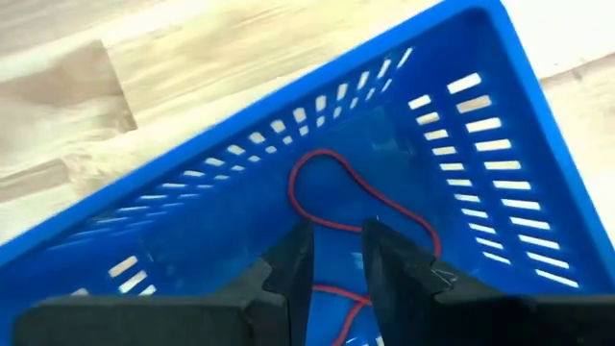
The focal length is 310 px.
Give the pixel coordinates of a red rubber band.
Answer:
[331,196]

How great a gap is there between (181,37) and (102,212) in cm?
8.2

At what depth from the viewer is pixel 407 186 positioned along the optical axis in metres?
0.133

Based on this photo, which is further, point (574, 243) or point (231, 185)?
point (231, 185)

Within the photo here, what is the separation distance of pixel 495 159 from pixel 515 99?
0.024 m

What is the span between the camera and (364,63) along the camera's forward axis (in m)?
0.075

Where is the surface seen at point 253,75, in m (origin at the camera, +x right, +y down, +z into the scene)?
(-0.023, -0.041, 0.128)

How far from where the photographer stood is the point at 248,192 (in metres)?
0.129

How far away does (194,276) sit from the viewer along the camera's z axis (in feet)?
0.433

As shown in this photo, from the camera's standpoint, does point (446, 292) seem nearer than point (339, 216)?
Yes

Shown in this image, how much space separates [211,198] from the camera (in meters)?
0.127

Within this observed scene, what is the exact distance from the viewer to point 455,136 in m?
0.111

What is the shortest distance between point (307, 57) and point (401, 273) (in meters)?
0.094

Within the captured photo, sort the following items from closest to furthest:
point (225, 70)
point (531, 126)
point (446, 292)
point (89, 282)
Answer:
point (446, 292)
point (531, 126)
point (89, 282)
point (225, 70)

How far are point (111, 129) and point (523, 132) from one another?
14.7 centimetres

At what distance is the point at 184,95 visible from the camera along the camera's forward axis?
0.128m

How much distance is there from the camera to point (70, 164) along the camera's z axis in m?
0.128

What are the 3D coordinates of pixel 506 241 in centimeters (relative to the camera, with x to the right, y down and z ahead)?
(7.5, 2.5, 11.7)
